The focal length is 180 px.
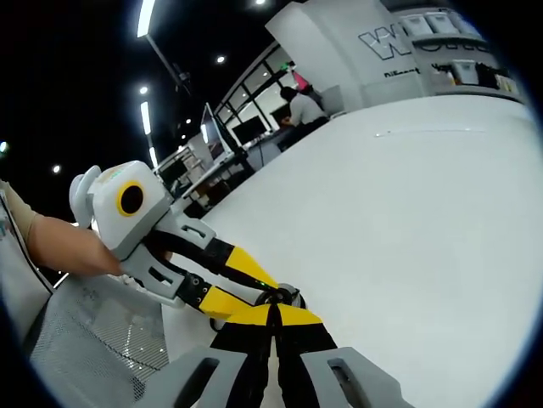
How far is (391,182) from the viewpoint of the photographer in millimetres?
198

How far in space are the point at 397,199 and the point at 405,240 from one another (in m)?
0.064

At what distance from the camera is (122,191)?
0.100 m

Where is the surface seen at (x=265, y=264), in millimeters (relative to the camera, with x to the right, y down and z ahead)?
(-9, 58, 210)

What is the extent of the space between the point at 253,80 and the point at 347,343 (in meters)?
4.240

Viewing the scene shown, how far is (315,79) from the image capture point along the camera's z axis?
5.888 feet

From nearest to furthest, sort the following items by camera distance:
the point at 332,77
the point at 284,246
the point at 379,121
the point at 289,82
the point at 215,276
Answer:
the point at 284,246 → the point at 215,276 → the point at 379,121 → the point at 332,77 → the point at 289,82

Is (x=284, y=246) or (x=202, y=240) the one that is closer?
(x=202, y=240)

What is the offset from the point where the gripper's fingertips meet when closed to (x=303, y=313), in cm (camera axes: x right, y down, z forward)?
(1.3, -0.8, -3.6)

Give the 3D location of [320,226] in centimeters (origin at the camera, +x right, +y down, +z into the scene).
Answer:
(5.7, 1.2, 21.3)

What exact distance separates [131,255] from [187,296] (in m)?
0.066

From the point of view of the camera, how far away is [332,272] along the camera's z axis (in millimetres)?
150

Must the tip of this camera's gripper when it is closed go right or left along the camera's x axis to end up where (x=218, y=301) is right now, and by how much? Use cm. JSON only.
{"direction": "left", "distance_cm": 4.5}

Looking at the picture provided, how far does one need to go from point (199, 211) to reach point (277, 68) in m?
3.237

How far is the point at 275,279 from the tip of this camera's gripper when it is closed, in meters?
0.056

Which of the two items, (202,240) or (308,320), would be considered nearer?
(308,320)

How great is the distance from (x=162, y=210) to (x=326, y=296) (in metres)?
0.166

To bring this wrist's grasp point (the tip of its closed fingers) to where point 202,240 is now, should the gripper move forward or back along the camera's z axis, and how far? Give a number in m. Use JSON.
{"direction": "forward", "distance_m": 0.025}

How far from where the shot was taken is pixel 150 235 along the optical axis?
14.8 centimetres

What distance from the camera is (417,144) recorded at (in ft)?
0.746

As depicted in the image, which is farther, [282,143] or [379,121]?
[282,143]

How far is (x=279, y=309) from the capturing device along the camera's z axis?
95 mm

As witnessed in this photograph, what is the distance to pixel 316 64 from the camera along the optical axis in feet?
5.322

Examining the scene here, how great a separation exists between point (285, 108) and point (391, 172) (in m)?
3.279

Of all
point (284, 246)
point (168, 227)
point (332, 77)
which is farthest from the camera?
point (332, 77)

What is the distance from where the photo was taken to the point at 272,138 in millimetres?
1976

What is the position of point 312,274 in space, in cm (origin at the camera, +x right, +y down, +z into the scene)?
(3.7, 5.4, 16.1)
